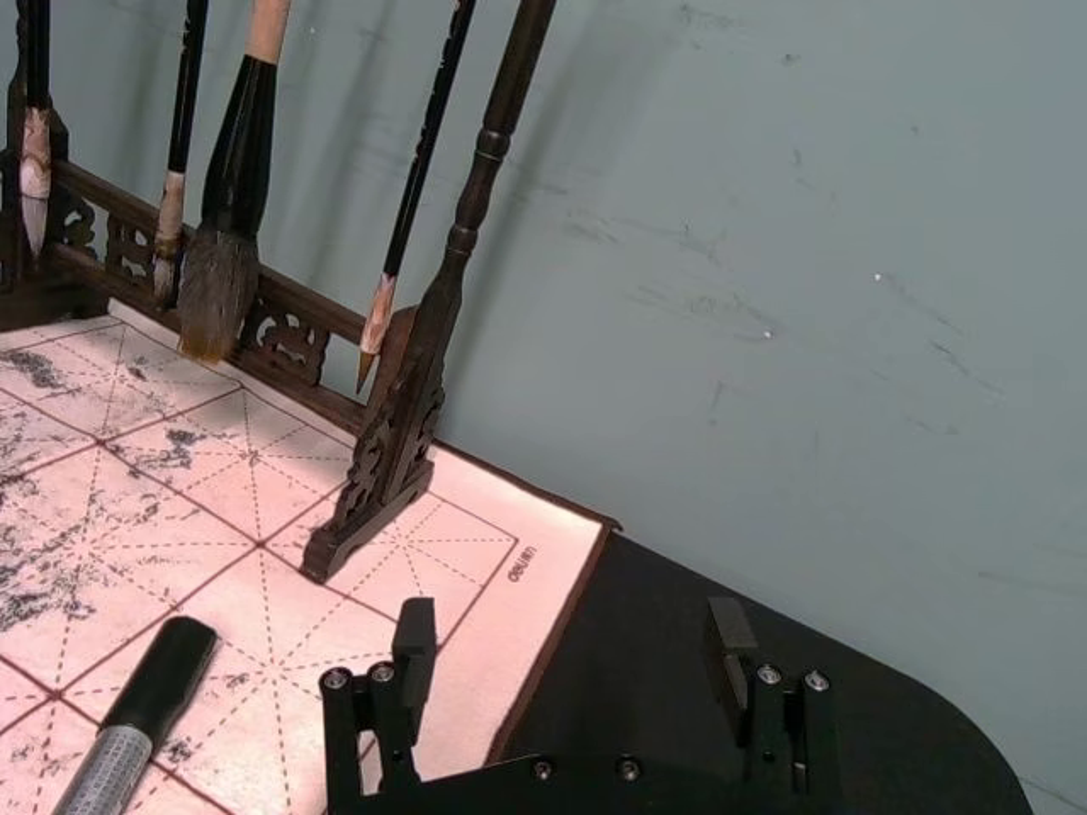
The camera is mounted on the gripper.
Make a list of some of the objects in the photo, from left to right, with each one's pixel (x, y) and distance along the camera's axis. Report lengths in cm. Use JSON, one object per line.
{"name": "calligraphy brush", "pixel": [34, 172], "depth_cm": 33.4}
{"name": "wooden brush stand", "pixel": [99, 238], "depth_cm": 43.8}
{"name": "white calligraphy practice mat", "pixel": [143, 484], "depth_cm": 32.2}
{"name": "calligraphy brush", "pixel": [170, 216], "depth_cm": 31.9}
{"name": "calligraphy brush", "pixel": [219, 275], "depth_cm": 30.0}

